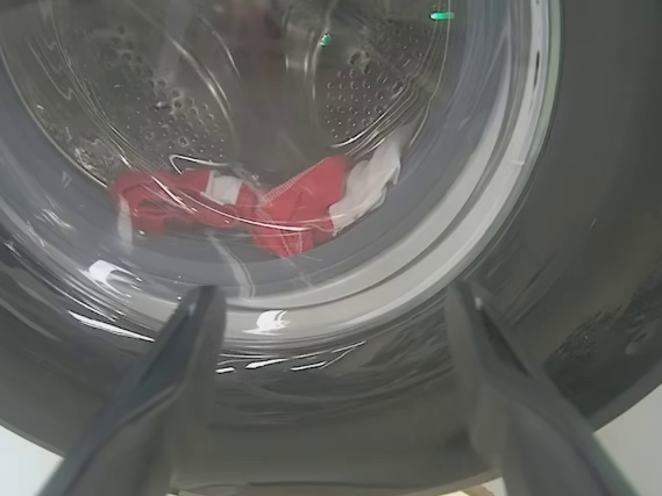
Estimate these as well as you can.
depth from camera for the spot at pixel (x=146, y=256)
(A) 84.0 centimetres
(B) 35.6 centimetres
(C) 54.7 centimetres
B
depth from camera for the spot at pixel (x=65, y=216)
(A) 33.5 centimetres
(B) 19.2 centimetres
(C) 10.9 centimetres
A
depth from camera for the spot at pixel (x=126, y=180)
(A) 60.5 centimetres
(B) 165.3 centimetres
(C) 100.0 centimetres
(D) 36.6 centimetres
D
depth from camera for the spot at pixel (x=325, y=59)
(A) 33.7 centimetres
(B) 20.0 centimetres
A
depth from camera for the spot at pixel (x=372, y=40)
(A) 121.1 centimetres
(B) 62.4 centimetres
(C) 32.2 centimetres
C
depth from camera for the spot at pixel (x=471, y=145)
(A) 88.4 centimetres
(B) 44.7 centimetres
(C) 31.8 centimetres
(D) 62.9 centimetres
C
